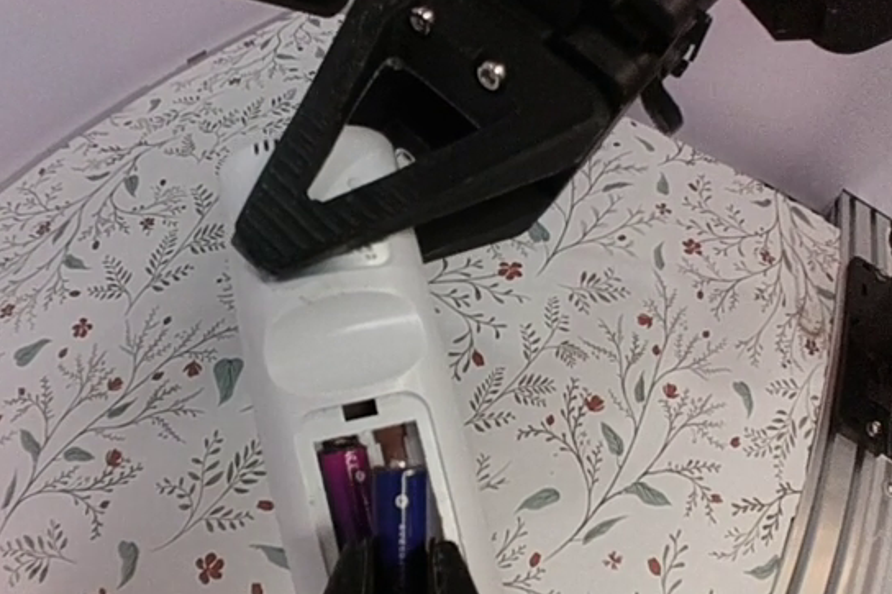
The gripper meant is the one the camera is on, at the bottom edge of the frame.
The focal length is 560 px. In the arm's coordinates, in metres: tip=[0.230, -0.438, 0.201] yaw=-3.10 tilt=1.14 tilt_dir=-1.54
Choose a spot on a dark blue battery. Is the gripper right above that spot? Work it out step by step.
Dark blue battery: at (400, 484)
Going straight down, the gripper lands at: (400, 568)
Error right in the image ≈ -0.001 m
Error up in the image ≈ 0.012 m
Image right, in the arm's axes = (cos(yaw), sin(yaw)) = (cos(-3.10), sin(-3.10)) = (-0.999, -0.042)
Image up, in the arm's axes = (-sin(yaw), cos(yaw)) = (0.042, -0.999)
Move = error right × image right + error up × image up = -0.001 × (-0.999, -0.042) + 0.012 × (0.042, -0.999) = (0.002, -0.012) m
Goal = tip + move = (0.230, -0.438) + (0.002, -0.012) = (0.232, -0.450) m
Distance to move = √(0.002² + (-0.012)²) = 0.012 m
Lined up (within 0.02 m)? 0.012 < 0.02, so yes
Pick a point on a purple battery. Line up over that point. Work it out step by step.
Purple battery: at (343, 458)
Going straight down, the gripper lands at: (400, 568)
Error right in the image ≈ -0.011 m
Error up in the image ≈ 0.022 m
Image right, in the arm's axes = (cos(yaw), sin(yaw)) = (cos(-3.10), sin(-3.10)) = (-0.999, -0.042)
Image up, in the arm's axes = (-sin(yaw), cos(yaw)) = (0.042, -0.999)
Move = error right × image right + error up × image up = -0.011 × (-0.999, -0.042) + 0.022 × (0.042, -0.999) = (0.012, -0.022) m
Goal = tip + move = (0.230, -0.438) + (0.012, -0.022) = (0.242, -0.460) m
Distance to move = √(0.012² + (-0.022)²) = 0.025 m
Lined up already (within 0.02 m)? 0.025 ≥ 0.02, so no
